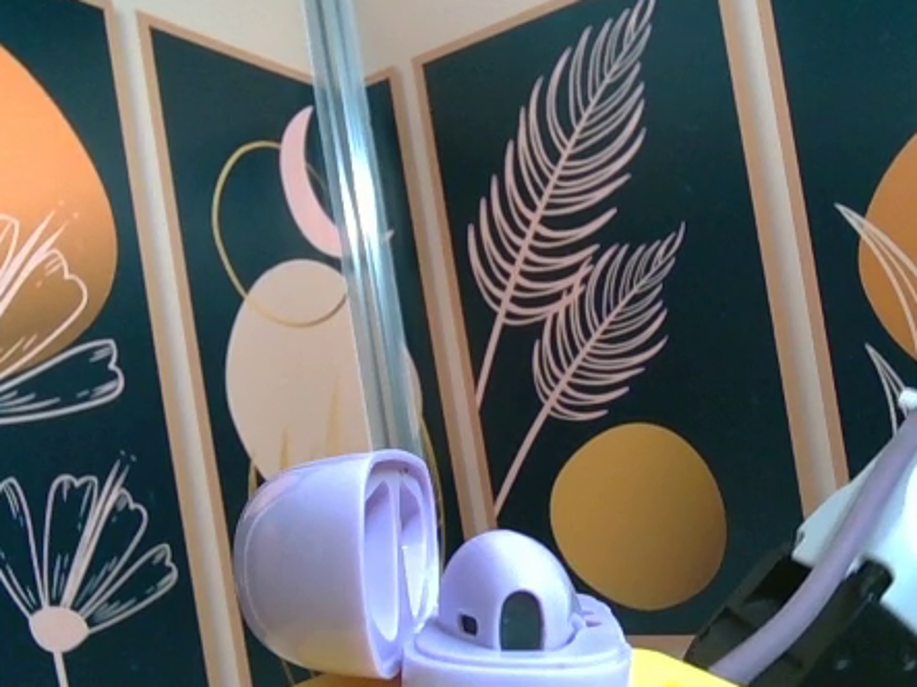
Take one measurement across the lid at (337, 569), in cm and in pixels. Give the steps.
Real span ≈ 1.9 cm
Edge pixels: (337, 458), (337, 671)
Apparent span = 671 - 458 = 213 px
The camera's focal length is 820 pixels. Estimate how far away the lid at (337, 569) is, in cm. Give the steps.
Depth = focal length * real span / apparent span = 820 * 1.9 / 213 = 7.3 cm
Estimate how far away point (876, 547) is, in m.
0.214
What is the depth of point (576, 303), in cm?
79.9
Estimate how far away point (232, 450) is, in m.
0.721
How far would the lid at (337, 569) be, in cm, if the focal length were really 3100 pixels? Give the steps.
Depth = focal length * real span / apparent span = 3100 * 1.9 / 213 = 27.7 cm
